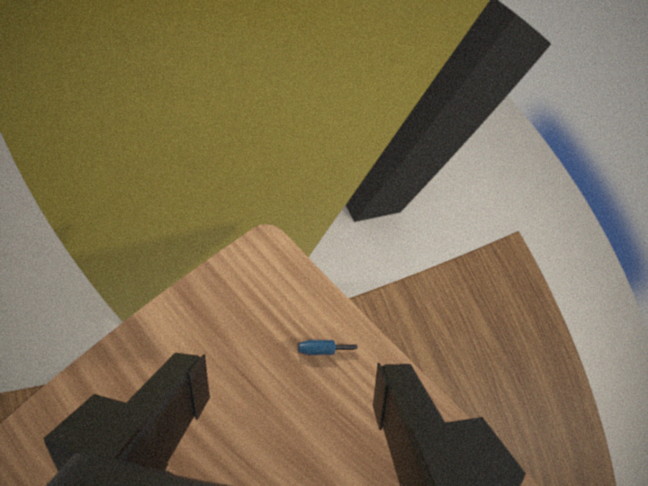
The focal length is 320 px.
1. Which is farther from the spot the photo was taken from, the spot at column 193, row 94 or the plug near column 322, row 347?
spot at column 193, row 94
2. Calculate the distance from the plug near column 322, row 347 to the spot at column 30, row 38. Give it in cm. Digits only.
36.0
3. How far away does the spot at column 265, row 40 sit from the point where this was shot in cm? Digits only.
28.9
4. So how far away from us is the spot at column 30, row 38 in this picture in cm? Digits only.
15.1
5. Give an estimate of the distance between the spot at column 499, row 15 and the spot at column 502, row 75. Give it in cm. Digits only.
23.9
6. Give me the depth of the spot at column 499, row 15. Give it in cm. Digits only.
63.4
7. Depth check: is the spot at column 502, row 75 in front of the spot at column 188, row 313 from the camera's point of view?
Nope
